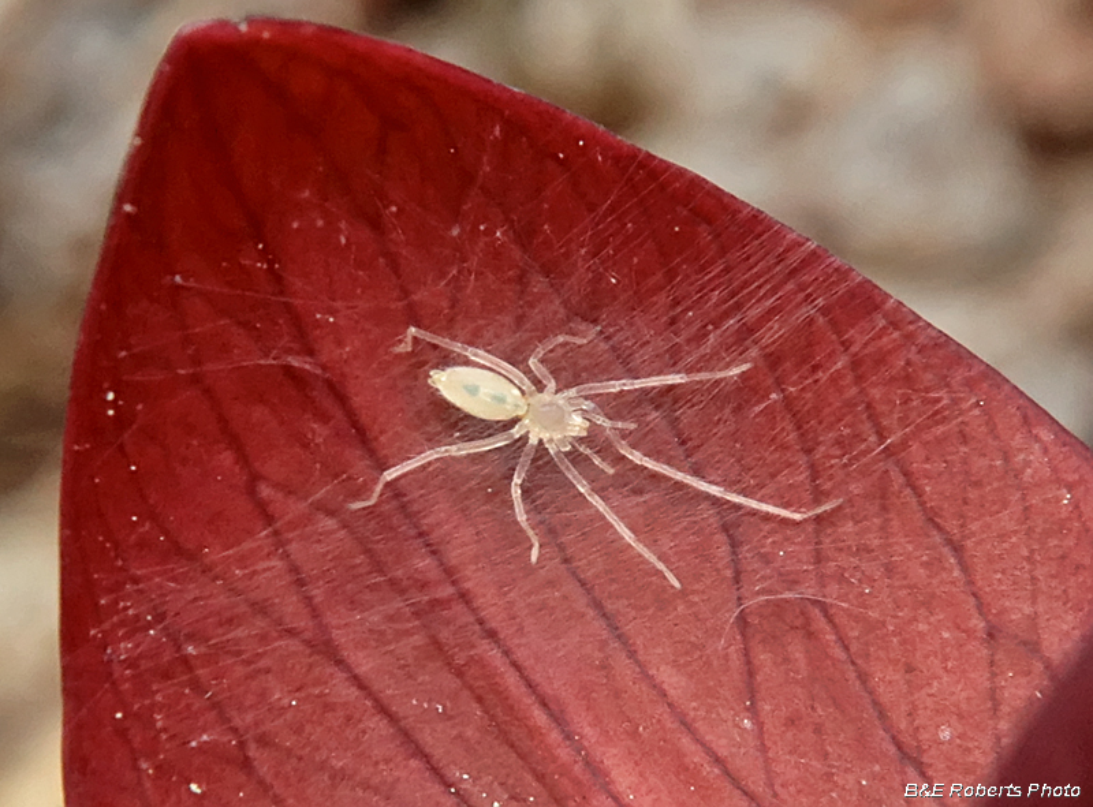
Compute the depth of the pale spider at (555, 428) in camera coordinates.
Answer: Roughly 3.2 centimeters.
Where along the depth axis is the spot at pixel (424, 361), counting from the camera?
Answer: Roughly 3.0 centimeters.
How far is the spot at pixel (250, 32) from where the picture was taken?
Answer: Roughly 2.6 centimeters.
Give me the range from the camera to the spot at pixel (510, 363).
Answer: Roughly 3.1 centimeters.
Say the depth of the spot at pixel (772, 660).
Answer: Roughly 3.0 centimeters.
